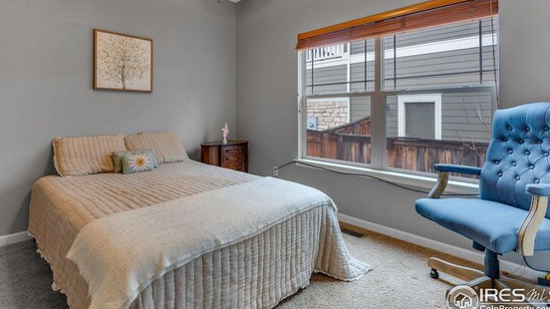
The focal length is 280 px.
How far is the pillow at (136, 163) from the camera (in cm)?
260.4
